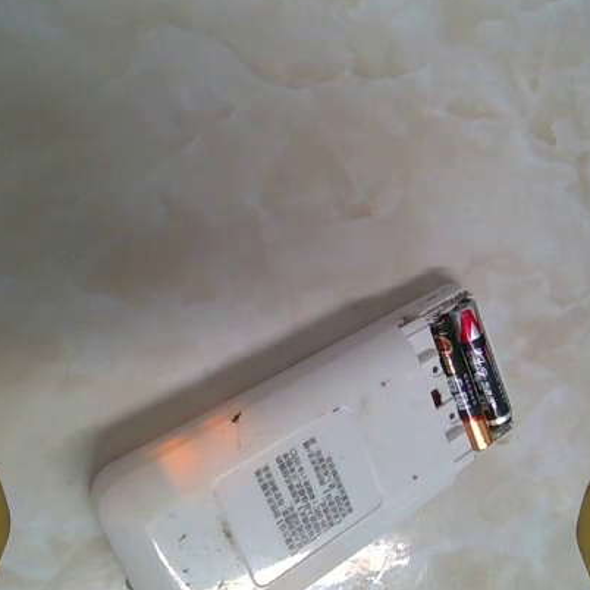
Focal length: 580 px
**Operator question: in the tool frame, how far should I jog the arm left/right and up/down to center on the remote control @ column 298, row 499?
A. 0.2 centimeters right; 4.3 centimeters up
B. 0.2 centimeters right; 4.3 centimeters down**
B

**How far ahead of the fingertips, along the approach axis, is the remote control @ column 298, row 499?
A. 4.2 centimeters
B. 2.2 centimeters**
A

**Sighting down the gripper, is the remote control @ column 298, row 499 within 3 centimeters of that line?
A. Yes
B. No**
B

